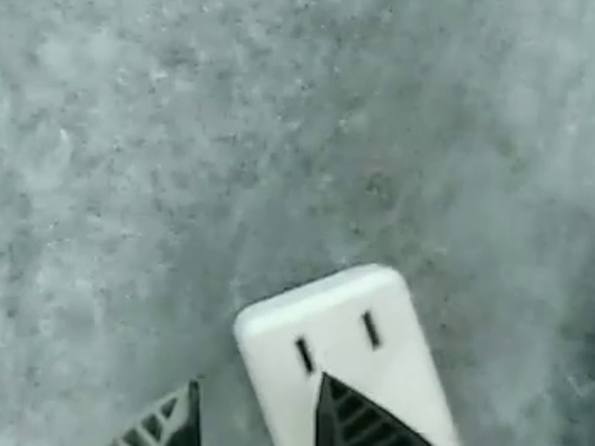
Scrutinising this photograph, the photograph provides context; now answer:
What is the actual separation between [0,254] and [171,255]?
27 millimetres

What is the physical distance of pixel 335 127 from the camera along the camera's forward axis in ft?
0.416

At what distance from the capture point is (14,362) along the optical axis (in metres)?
0.123

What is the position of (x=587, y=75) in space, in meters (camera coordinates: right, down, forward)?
(0.049, -0.025, 0.132)

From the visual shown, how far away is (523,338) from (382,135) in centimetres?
4.4

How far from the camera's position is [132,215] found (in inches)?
4.85

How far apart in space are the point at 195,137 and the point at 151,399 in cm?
4.4

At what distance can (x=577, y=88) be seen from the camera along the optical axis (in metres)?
0.132

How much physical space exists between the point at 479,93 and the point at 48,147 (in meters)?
0.071

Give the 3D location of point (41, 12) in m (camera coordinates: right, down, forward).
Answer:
(-0.039, -0.032, 0.119)

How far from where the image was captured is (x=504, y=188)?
5.20 inches

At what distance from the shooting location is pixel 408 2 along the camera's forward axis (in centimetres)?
12.7

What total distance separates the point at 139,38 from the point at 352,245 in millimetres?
48

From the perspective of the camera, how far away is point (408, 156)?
129 mm

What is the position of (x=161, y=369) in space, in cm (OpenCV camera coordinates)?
(-2.3, 2.4, 12.6)

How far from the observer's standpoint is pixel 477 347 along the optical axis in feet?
0.438

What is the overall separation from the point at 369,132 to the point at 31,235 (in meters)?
0.057

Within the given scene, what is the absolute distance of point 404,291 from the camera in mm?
129
